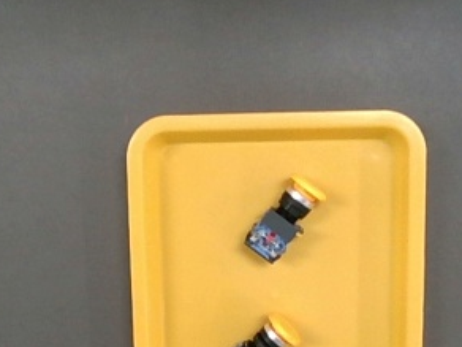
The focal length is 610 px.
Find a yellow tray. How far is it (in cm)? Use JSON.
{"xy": [208, 173], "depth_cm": 57.6}
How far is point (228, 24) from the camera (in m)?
0.56
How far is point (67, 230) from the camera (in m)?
0.60
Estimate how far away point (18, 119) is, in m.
0.59
